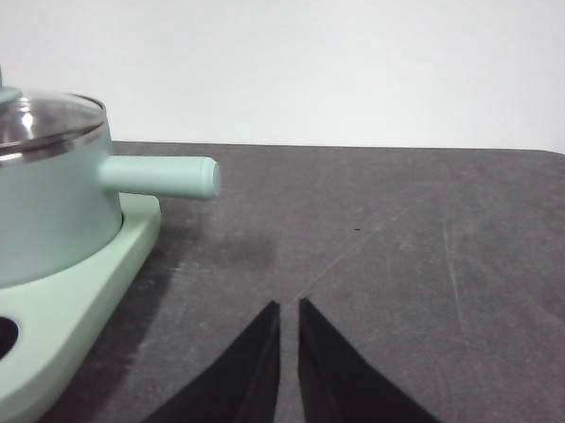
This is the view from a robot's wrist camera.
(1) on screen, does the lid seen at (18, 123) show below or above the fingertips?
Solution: The lid seen at (18, 123) appears above the fingertips in the picture.
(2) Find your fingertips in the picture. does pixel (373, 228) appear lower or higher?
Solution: Pixel (373, 228) is higher in the picture.
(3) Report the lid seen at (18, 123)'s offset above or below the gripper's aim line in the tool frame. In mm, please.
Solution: Shift 26 mm up.
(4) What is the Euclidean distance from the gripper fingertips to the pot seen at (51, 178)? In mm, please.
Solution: 219 mm.
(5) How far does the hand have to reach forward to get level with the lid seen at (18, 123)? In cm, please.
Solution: Something like 17.2 cm.
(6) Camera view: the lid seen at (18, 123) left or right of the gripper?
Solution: My answer: left.
